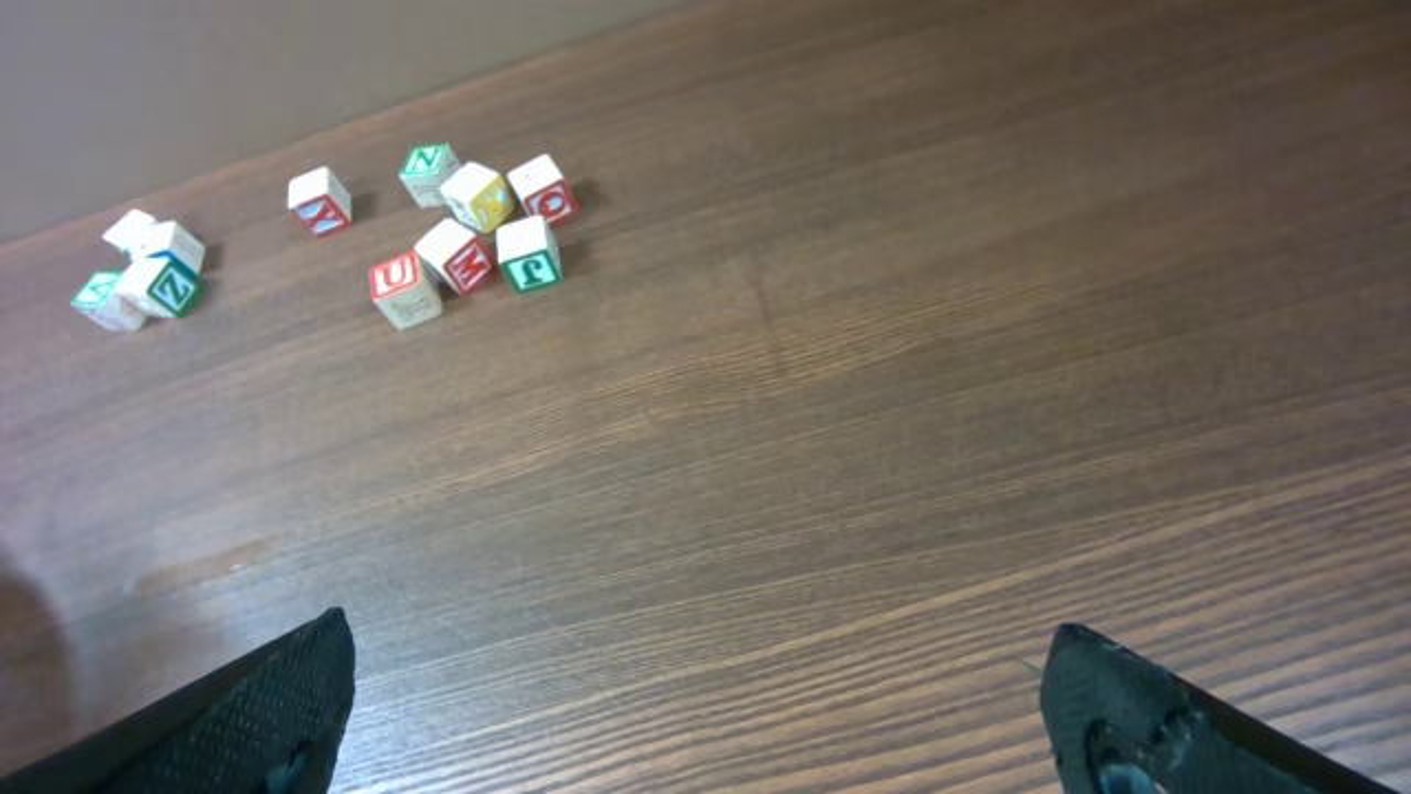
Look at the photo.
### How far should the jaws open to grab the teal-printed wooden letter cube @ (532, 265)?
0.034 meters

### Depth estimate for the teal-printed wooden letter cube @ (532, 265), please.
0.429 meters

